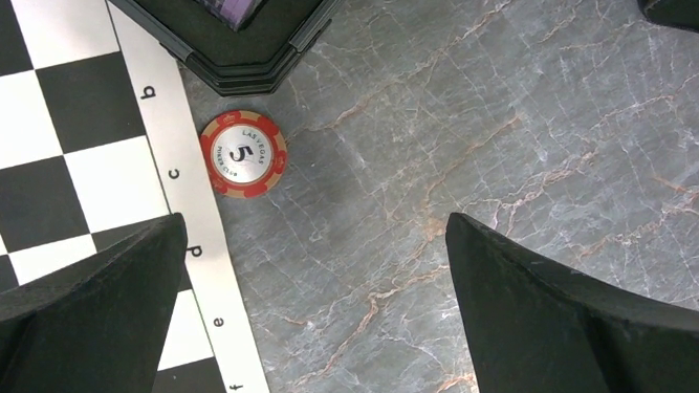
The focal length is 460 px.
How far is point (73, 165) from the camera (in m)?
0.198
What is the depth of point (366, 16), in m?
0.204
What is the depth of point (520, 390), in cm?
9.6
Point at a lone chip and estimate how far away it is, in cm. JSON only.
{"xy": [243, 153], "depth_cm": 20.5}
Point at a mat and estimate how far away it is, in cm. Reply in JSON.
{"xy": [6, 147], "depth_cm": 19.3}
